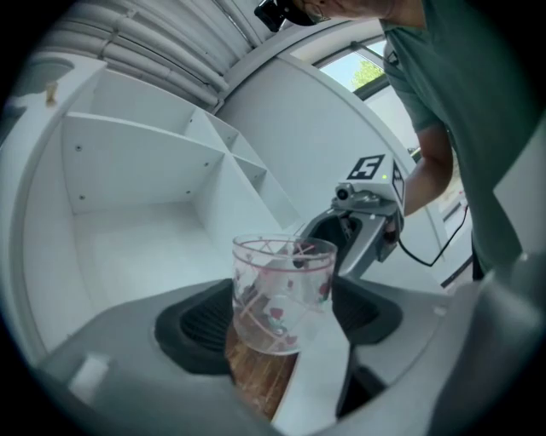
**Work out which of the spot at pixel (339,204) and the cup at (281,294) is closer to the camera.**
The cup at (281,294)

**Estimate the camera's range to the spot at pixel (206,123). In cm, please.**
About 42 centimetres

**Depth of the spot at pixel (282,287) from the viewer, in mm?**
About 71 millimetres

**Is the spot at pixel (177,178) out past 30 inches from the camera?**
No

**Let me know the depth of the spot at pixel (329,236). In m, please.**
About 0.20 metres

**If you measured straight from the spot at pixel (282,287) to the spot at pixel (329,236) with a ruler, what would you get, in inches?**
About 6 inches

